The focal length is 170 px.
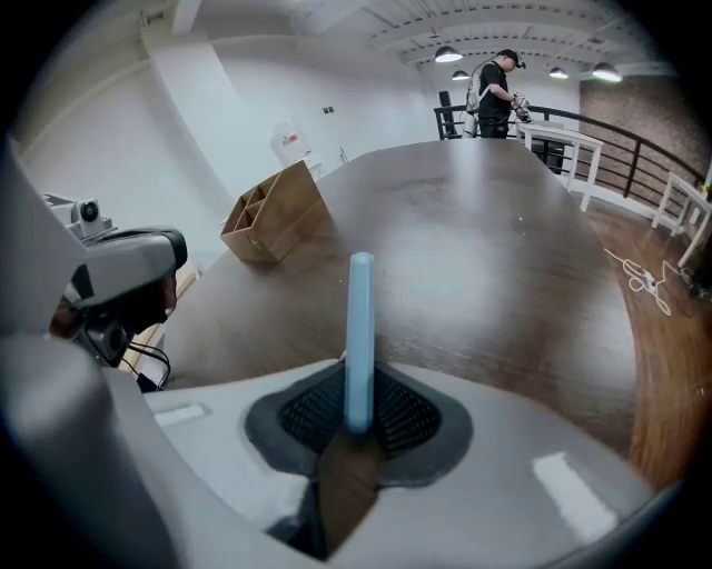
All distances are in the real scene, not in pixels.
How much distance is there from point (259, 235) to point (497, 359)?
0.908ft

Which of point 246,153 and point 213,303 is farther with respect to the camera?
point 246,153

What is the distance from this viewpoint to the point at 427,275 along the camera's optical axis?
0.125 m

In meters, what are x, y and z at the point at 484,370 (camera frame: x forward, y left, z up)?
(0.071, -0.066, -0.048)

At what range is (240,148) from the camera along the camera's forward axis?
3.259 ft

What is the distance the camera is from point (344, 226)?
0.762 ft

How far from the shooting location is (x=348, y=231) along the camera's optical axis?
216 mm

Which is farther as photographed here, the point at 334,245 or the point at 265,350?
the point at 334,245

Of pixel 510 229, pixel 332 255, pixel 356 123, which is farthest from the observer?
pixel 356 123

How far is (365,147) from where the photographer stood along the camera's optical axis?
89.41 inches

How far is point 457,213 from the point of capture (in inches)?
6.54

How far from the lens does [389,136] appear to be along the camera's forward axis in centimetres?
257.7

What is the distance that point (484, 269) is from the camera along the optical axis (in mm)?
109

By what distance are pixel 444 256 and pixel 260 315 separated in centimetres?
18.8

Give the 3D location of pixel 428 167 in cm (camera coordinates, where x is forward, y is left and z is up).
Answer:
(31.5, -15.2, 24.8)

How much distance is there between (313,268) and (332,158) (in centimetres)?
237.5

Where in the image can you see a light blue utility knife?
(359, 332)

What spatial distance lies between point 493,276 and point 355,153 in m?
2.805
